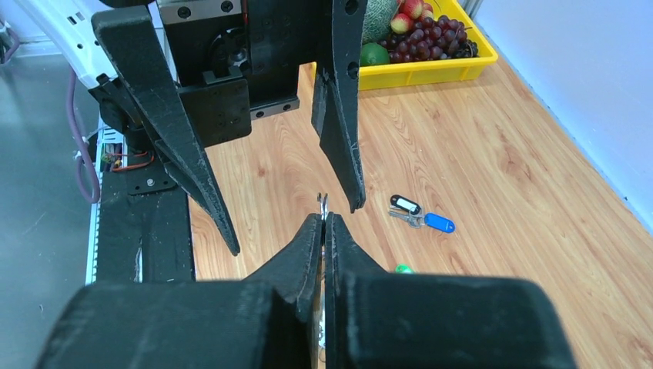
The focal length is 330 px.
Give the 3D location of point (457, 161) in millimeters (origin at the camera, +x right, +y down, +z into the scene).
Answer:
(235, -37, 579)

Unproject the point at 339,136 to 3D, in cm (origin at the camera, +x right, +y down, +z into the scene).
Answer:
(1.0, -2.7, 19.5)

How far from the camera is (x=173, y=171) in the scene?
0.20 metres

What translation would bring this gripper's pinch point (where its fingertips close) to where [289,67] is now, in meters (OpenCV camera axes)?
(-0.014, -0.086, 0.046)

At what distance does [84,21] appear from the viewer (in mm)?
372

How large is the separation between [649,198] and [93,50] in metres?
0.86

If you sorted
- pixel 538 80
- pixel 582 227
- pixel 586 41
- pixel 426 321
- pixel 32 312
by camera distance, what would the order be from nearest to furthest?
pixel 426 321 < pixel 32 312 < pixel 582 227 < pixel 586 41 < pixel 538 80

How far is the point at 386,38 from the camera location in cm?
67.2

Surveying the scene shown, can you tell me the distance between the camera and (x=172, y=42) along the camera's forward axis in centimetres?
16.4

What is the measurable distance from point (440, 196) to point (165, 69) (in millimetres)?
477

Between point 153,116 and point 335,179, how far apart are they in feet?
1.31

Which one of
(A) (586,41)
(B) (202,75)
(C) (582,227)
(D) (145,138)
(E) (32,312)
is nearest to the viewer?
(B) (202,75)

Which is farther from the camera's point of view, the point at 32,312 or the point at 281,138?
the point at 281,138

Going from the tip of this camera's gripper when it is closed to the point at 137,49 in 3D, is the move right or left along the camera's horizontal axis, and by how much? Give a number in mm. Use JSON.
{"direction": "left", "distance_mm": 71}

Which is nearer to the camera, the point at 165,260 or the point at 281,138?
the point at 165,260

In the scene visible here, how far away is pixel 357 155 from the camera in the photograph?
0.638 feet

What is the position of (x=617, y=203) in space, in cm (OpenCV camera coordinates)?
(50.6, 3.6, 56.3)

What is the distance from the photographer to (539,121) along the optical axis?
2.145 feet

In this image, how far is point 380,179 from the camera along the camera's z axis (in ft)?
1.79

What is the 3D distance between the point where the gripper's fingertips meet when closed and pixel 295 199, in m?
0.36

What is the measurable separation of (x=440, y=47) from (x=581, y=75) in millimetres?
270

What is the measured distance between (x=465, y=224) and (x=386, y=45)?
0.39 m

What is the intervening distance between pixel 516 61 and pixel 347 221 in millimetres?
587

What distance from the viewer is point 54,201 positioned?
1.542 feet

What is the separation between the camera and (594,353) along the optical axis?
43.0 centimetres

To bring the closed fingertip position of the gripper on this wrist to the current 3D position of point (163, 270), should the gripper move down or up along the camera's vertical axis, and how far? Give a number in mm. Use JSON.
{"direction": "down", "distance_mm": 98}
